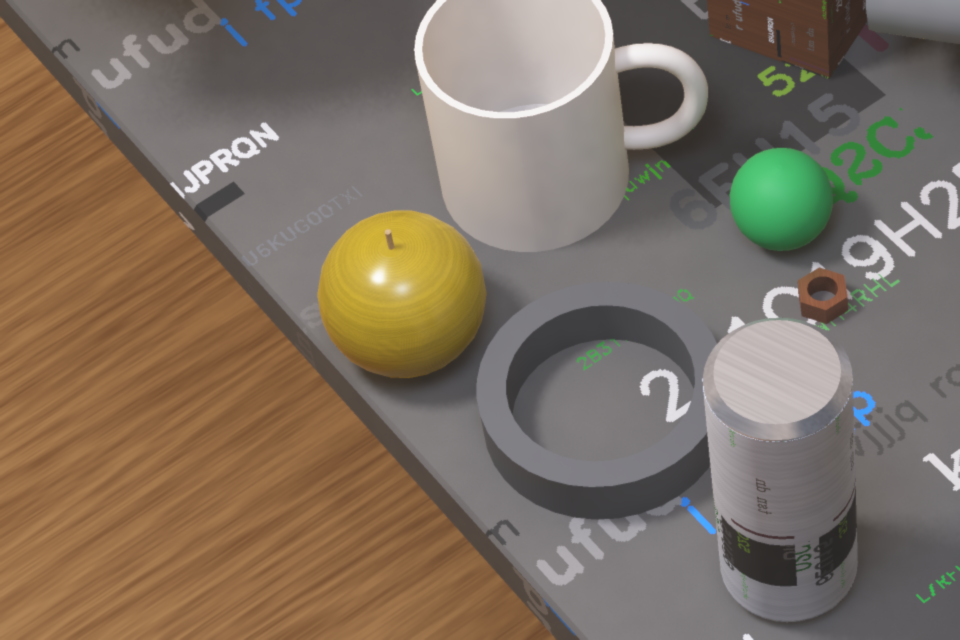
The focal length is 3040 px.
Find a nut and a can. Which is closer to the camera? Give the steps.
Nut: pixel (818, 284), depth ≈ 125.5 cm
Can: pixel (783, 467), depth ≈ 107.6 cm
Compare the depths: 107.6 < 125.5
Answer: can
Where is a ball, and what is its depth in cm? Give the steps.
Location: (781, 199)
Endpoints: (730, 199), (832, 199)
Size in pixels = 832 − 730 = 102 px
Real size ≈ 4.2 cm
Depth = focal length × real size ÷ size in pixels = 3040 × 4.2 ÷ 102 = 125.2 cm
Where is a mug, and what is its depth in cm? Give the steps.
Location: (552, 147)
Endpoints: (429, 126), (694, 126)
Size in pixels = 694 − 429 = 265 px
Real size ≈ 11.4 cm
Depth = focal length × real size ÷ size in pixels = 3040 × 11.4 ÷ 265 = 130.8 cm
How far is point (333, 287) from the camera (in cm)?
122.2
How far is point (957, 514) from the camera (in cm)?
118.8
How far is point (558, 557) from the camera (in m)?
1.197
